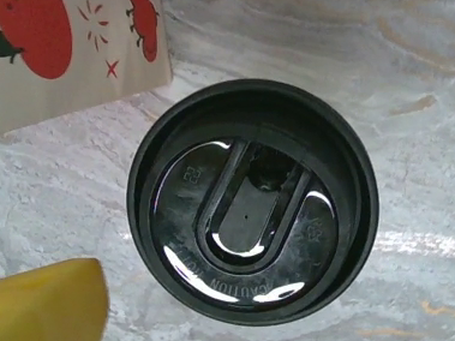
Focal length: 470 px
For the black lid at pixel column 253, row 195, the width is 86 millimetres.
